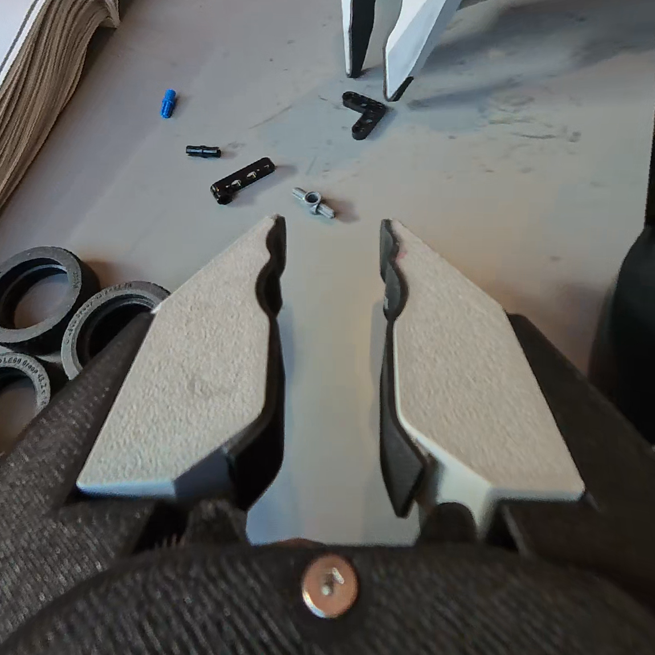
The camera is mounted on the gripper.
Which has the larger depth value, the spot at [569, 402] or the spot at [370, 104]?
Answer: The spot at [370, 104].
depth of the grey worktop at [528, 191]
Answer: ~19.2 centimetres.
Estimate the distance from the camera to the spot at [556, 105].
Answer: ~20.7 centimetres.
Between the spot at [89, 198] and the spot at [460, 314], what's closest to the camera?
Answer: The spot at [460, 314].
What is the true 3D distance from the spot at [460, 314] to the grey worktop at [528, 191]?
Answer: ~13.0 centimetres.
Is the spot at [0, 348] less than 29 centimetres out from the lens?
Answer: Yep.
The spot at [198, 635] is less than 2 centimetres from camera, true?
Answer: Nope.
